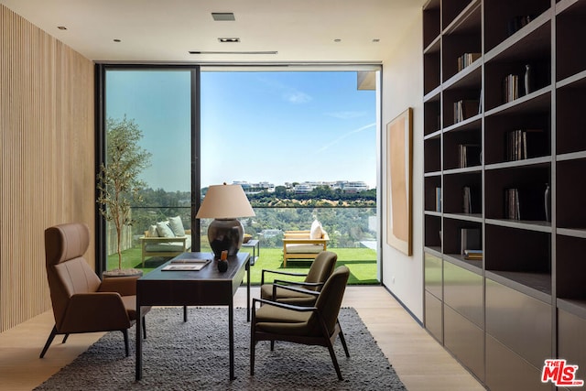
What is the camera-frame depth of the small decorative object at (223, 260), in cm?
344.9
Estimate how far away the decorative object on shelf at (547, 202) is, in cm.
249.8
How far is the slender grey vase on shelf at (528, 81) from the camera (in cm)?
267.4
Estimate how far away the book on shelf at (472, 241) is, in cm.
358.6
